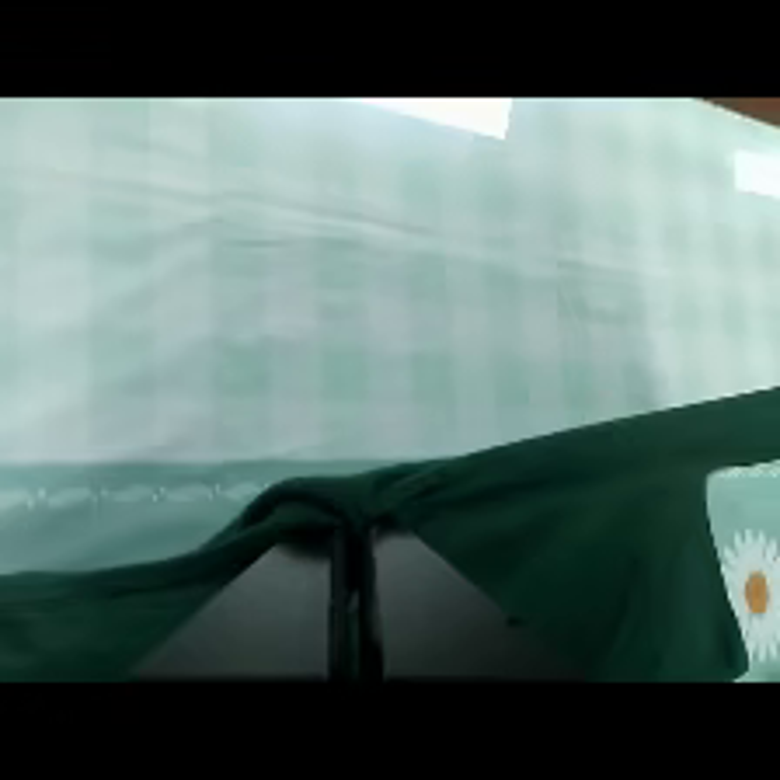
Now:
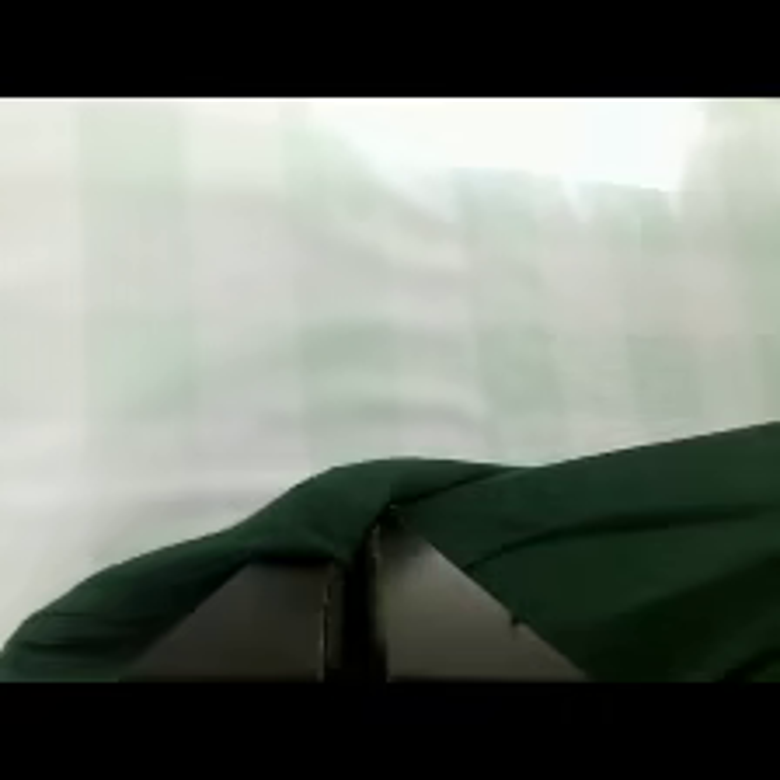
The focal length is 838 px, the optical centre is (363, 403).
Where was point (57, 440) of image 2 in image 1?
out of view
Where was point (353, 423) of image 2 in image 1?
[131, 148]
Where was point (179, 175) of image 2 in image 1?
out of view
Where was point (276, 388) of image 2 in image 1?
[81, 117]
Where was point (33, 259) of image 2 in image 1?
out of view
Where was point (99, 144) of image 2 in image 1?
out of view
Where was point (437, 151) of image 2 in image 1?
out of view
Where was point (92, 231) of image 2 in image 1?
out of view
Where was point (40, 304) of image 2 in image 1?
out of view
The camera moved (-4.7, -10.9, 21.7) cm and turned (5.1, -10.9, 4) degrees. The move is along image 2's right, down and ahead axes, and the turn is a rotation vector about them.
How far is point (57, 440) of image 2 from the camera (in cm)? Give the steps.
Same point in image 1: out of view, so can't triangulate
Depth by eye: about 28.1 cm
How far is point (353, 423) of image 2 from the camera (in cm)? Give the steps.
Same point in image 1: (131, 148)
Lens distortion: small
With the camera's turn undone = (131, 148) rotated by (-5.1, 10.9, -4) degrees = (285, 245)
Shift in y = 245 - 423 = -178 px
Pixels from centre = 245 - 403 = -158 px
Depth = (focal length * move down - pixels from centre * move ahead) / shift = (838 * (-10.9) - (-158) * 21.7) / (-178) = (-9134.2 - (-3428.6)) / (-178) = -5705.6 / (-178) = 32.1 cm
